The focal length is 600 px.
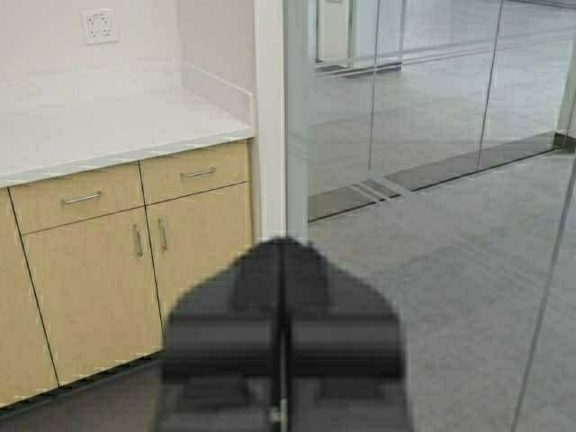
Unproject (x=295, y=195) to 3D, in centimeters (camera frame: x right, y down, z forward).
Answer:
(2.1, -11.5, 178.4)

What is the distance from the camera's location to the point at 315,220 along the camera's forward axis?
1784 mm

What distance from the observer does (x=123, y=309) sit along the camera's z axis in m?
1.75

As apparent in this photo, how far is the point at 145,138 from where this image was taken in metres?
1.62

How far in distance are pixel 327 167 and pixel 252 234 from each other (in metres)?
0.34

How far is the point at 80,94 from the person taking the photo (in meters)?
1.94

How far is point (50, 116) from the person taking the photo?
1.79 metres

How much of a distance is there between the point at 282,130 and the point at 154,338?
753mm

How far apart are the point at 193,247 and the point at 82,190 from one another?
37.6cm

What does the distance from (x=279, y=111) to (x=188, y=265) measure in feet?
1.75

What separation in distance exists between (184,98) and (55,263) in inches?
27.55

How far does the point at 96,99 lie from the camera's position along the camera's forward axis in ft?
6.45

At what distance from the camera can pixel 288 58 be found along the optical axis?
1.60 m

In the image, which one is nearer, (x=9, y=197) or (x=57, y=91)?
(x=9, y=197)

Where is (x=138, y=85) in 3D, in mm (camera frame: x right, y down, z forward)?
(-513, -505, 2025)

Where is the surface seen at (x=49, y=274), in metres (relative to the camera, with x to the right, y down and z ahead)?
(-0.638, 0.107, 1.588)

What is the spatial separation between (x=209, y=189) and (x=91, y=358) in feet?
2.02

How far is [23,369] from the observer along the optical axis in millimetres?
1667

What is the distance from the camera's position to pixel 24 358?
5.427 ft
